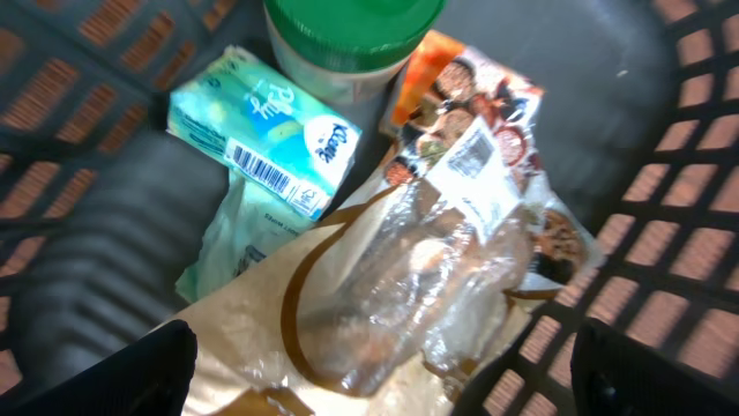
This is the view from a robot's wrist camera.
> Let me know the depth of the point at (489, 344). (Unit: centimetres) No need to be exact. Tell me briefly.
In camera coordinates, the point at (489, 344) has a depth of 20 cm.
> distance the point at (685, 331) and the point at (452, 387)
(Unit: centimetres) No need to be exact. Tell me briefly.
Between the point at (685, 331) and the point at (452, 387), the distance is 11 cm.
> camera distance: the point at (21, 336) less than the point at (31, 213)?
nope
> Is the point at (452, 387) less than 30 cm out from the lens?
yep
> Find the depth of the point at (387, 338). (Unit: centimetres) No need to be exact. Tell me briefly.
In camera coordinates, the point at (387, 338) has a depth of 17 cm.
